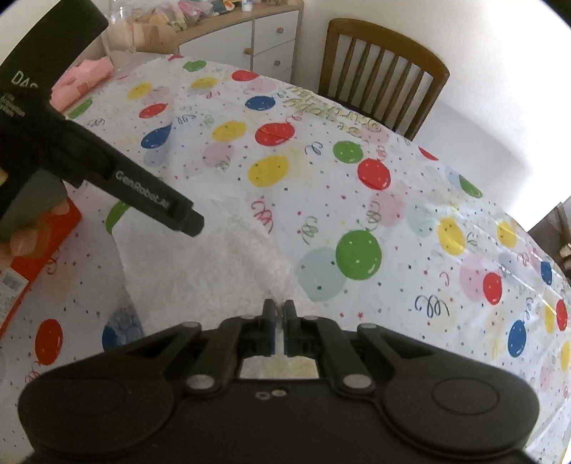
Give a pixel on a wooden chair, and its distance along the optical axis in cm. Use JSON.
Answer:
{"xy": [382, 71], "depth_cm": 74.8}

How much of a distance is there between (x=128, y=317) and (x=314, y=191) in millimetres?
206

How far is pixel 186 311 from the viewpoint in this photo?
0.574 ft

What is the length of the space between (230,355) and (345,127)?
1.047 ft

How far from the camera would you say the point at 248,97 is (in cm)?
33.4

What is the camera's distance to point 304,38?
31.31 inches

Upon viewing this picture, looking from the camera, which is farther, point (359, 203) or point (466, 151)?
point (466, 151)

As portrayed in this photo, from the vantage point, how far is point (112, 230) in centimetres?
21.9

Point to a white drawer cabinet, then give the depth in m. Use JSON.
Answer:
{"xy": [250, 39], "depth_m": 0.601}

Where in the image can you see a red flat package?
(39, 246)

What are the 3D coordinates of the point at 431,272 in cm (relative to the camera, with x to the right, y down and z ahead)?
(14.5, 2.8, 22.8)

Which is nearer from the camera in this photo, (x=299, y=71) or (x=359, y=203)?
(x=359, y=203)

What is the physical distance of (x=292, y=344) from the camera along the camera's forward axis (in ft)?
0.320

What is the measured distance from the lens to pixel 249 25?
1.833 feet

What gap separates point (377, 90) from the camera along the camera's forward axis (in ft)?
2.644

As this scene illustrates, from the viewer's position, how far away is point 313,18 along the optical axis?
2.328 ft

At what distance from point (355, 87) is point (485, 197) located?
0.763m

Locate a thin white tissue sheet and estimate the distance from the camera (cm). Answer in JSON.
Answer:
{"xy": [200, 264], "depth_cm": 19.1}

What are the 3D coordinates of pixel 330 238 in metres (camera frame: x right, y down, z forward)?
(0.044, -0.005, 0.236)

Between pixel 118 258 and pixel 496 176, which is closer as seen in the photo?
pixel 118 258

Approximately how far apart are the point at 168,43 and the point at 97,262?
19.47 inches
